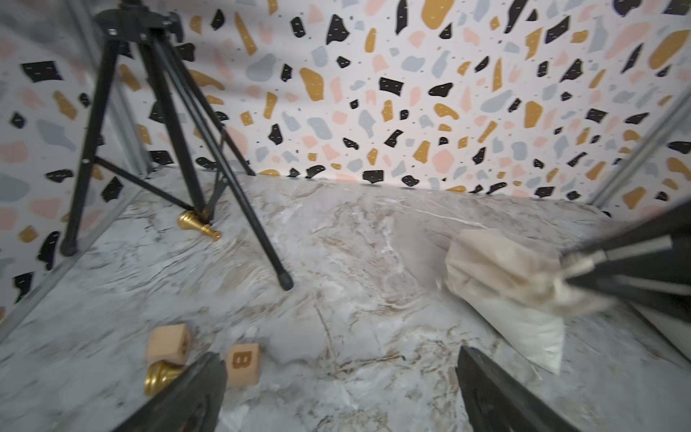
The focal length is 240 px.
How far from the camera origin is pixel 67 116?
384 millimetres

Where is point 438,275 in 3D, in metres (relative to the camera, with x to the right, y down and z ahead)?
(0.161, 0.079, 0.402)

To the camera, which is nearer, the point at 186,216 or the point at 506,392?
the point at 506,392

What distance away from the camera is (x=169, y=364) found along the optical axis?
0.802ft

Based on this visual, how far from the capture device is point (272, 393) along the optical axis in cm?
25.4

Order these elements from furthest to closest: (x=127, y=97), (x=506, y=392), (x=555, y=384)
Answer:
(x=127, y=97)
(x=555, y=384)
(x=506, y=392)

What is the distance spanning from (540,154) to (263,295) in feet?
2.334

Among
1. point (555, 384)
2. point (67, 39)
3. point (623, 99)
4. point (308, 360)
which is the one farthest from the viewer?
point (623, 99)

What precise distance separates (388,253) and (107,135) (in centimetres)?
54.7

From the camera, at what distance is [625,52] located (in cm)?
48.5

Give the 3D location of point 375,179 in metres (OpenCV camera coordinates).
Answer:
(0.085, -0.105, 0.608)

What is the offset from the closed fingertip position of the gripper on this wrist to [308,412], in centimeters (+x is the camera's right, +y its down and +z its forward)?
(-3.4, 12.8, 15.2)

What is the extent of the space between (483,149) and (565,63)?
19.9cm

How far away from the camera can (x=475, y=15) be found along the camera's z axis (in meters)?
0.432

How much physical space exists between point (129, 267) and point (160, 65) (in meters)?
0.249

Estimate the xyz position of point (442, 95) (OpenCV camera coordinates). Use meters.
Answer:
(0.212, -0.254, 0.507)

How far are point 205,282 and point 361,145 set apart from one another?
402mm

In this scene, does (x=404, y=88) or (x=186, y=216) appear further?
(x=404, y=88)

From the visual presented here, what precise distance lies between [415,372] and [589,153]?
28.21 inches

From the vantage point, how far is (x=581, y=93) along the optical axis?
1.727ft

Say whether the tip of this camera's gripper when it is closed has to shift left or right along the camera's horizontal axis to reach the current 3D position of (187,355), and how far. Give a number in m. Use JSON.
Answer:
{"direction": "left", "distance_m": 0.169}

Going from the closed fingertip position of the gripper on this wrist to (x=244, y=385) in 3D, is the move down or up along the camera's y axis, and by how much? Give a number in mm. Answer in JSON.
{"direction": "down", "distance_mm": 108}

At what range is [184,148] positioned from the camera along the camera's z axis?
30.9cm

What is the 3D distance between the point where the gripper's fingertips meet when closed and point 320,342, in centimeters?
22.2

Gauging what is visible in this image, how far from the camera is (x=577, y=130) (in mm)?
575

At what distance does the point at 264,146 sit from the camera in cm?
52.8

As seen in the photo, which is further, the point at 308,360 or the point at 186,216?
the point at 186,216
